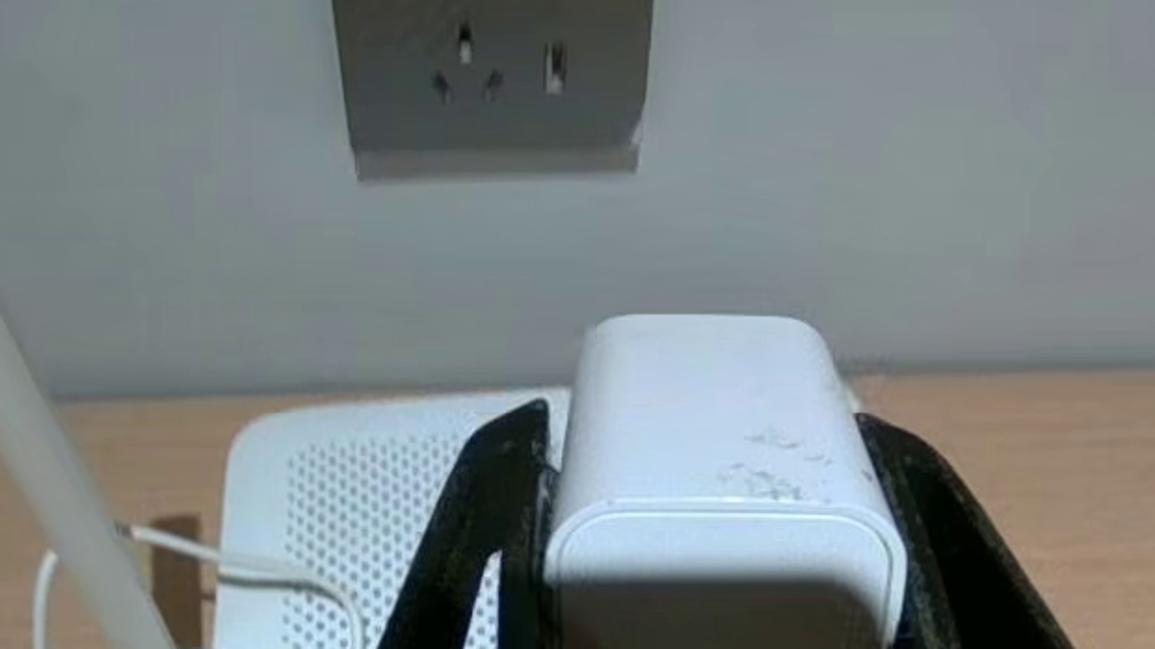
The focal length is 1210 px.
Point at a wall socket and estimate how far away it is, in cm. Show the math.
Location: (493, 2)
Endpoints: (331, 9), (653, 5)
Size in pixels = sqrt((653 - 331)^2 + (9 - 5)^2) = 322 px
Physical size: about 8.2 cm
Distance = focal length * physical size / size in pixels = 1210 * 8.2 / 322 = 30.8 cm
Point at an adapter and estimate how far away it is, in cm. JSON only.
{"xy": [724, 638], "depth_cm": 9.0}
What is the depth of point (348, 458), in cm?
35.3
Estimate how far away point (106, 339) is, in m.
0.37
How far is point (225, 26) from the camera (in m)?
0.31
